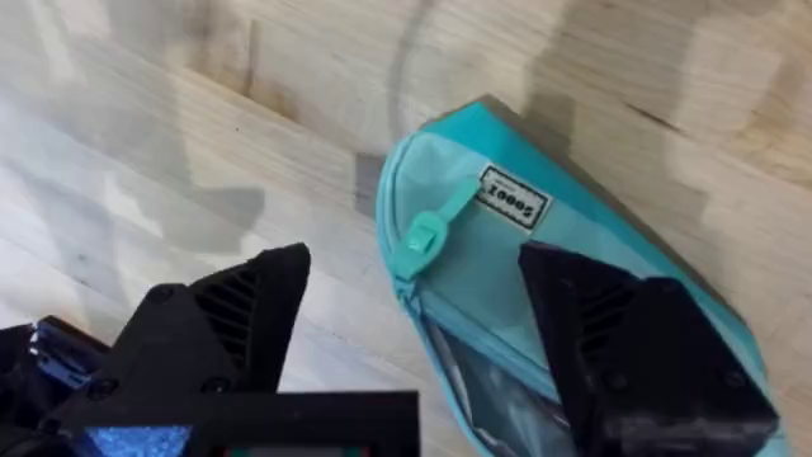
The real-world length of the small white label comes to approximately 3.1 centimeters.
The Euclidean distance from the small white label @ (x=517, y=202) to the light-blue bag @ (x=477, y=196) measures 1.8 centimeters.
